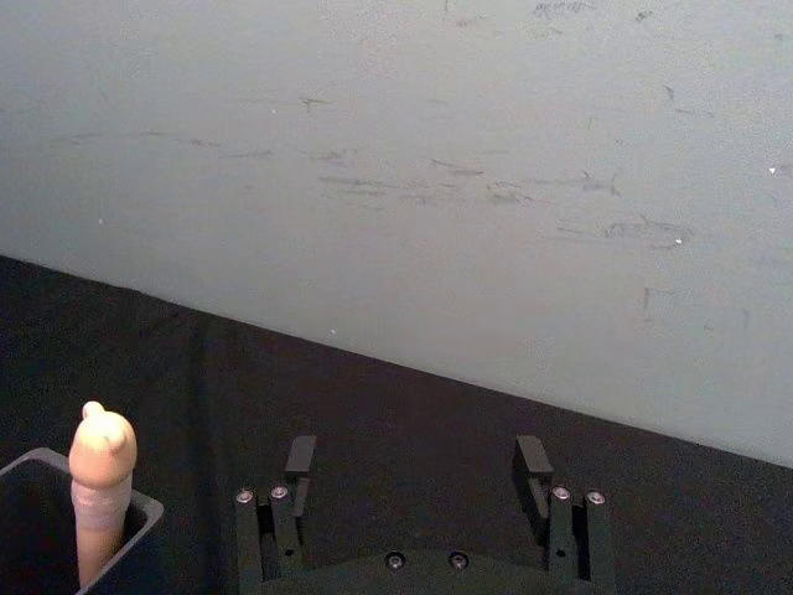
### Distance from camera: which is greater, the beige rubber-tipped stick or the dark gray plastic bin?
The dark gray plastic bin

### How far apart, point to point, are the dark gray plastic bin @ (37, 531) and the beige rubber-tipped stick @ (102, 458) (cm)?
8.1 cm

